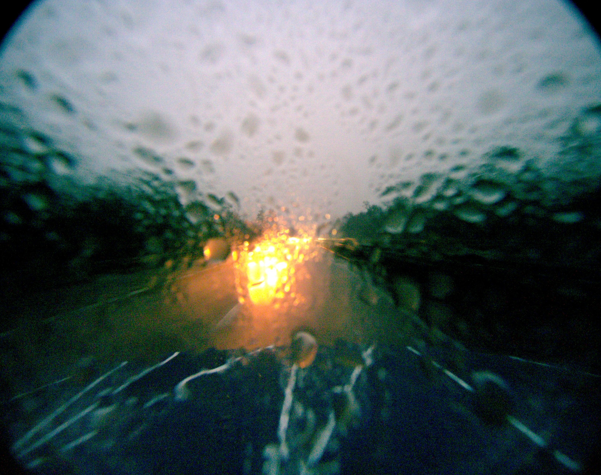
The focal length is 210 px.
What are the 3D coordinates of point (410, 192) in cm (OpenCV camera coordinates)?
(3913, -1717, 7596)

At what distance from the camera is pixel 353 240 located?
57.1ft

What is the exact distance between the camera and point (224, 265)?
14.3 meters

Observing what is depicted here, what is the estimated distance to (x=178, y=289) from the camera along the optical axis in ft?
24.3

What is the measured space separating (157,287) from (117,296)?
1.35 meters

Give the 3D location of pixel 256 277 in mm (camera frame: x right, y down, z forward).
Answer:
(-1959, 1654, 9224)

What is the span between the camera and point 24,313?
5397 millimetres

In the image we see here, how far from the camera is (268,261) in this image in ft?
51.5

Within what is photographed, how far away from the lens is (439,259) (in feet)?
23.4

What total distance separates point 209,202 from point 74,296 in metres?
52.4

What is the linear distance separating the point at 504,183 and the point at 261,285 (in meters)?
51.0

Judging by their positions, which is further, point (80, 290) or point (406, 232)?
point (406, 232)

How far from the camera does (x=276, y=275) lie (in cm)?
895

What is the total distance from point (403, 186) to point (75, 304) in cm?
8314

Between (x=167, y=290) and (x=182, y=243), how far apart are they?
32.5 meters

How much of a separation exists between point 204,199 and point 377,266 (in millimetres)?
55188

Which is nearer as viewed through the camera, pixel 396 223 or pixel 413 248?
pixel 413 248

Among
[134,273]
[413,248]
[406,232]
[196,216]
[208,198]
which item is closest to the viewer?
[413,248]

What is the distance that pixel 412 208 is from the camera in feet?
254

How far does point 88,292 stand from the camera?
7.43 m

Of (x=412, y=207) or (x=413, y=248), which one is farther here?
(x=412, y=207)

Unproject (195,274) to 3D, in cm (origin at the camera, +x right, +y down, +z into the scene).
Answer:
(-532, 175, 1060)

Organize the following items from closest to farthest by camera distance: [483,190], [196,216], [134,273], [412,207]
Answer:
1. [134,273]
2. [483,190]
3. [196,216]
4. [412,207]
